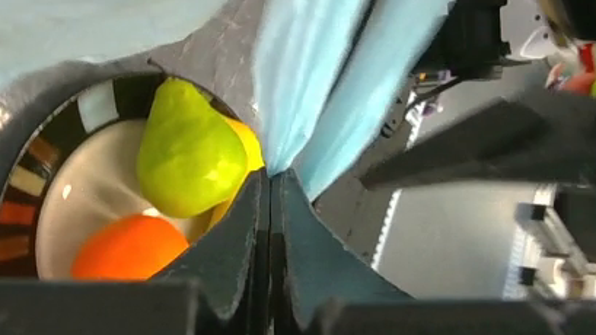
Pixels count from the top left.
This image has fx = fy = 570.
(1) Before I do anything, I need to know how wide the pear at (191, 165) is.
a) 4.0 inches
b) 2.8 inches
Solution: b)
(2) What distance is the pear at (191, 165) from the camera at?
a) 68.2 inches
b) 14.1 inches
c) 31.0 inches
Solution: b)
